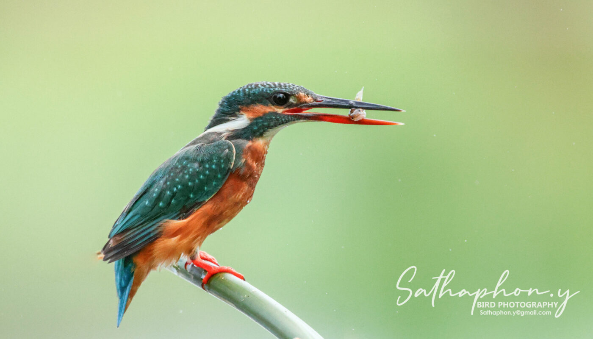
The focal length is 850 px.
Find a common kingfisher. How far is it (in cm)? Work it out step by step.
Pixel: (209, 182)
Edges: (116, 272), (306, 89)
Apparent size = sqrt((306 - 116)**2 + (272 - 89)**2) = 264 px
Physical size ~ 10.7 cm
Depth = focal length * physical size / apparent size = 850 * 10.7 / 264 = 34.5 cm
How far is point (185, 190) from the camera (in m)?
0.344
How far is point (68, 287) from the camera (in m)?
0.504
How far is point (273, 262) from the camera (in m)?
0.507
